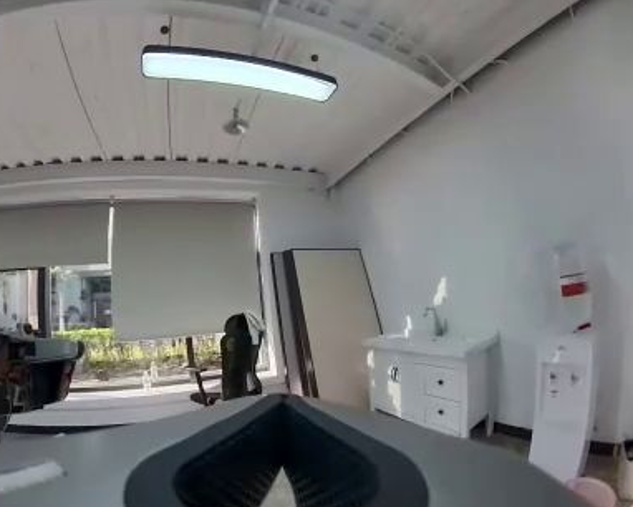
**Question:** Estimate depth: the small white drawer fronts at pixel (443,386).
**Answer:** 1.54 m

**Question:** How far does the point at (133,353) lie from the point of view of this shot?
**Answer:** 2.18 m

**Question:** Find the distance between the point at (196,302) and the camera.
**Answer:** 2.59 m

**Question:** Say the depth of the point at (58,254).
**Answer:** 1.96 m

**Question:** depth of the point at (383,322)
**Answer:** 2.74 m

**Question:** How far into the scene is the point at (400,315), counting from the camera?
**Answer:** 2.53 m

